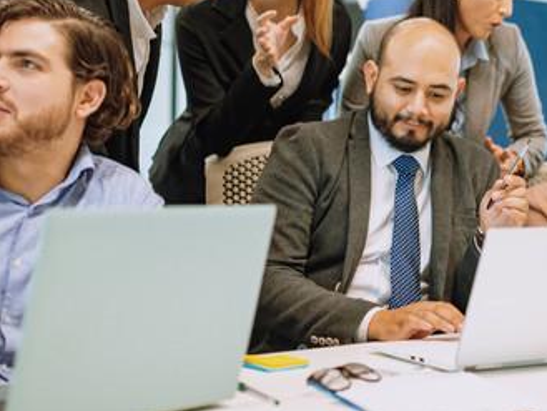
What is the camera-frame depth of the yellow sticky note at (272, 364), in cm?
139.1
